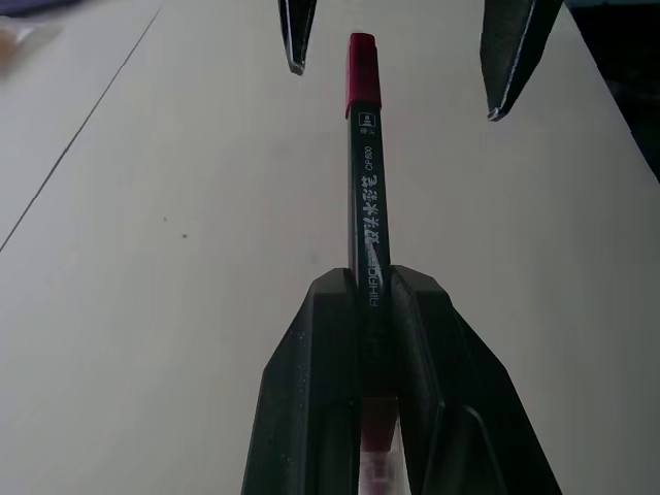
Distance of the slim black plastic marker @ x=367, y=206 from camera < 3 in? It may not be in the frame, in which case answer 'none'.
No.
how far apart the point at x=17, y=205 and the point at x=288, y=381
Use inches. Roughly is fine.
10
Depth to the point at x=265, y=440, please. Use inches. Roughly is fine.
2
